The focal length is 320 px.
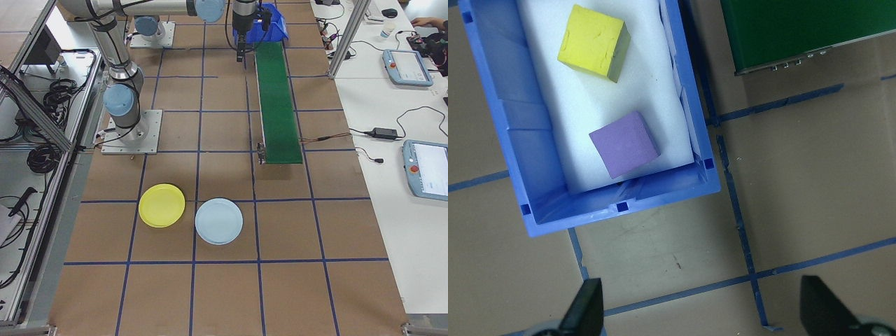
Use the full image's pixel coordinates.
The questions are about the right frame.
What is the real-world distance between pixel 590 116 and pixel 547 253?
21.7cm

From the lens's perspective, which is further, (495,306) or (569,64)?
(495,306)

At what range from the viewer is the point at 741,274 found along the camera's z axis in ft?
1.57

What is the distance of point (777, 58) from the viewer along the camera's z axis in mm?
371

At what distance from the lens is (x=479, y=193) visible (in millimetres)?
463

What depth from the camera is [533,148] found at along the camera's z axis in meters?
0.36

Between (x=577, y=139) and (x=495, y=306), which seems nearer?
(x=577, y=139)

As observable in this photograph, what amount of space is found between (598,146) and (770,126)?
0.24 m

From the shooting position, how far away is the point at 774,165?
0.46 meters

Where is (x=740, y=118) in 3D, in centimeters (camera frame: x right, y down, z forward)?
(9.1, -6.9, 45.0)

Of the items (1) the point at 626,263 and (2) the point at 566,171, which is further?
(1) the point at 626,263

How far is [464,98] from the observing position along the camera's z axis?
1.460 feet

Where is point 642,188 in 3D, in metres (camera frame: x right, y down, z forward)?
(-0.037, 0.023, 0.371)

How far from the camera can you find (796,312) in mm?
487

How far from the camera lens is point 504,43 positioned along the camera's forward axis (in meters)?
0.35

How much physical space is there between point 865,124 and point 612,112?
347mm

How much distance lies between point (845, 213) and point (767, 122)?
175 millimetres

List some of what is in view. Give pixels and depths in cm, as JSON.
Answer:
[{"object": "purple block", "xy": [624, 145], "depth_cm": 36.5}, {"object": "yellow block", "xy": [592, 43], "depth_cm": 34.9}]
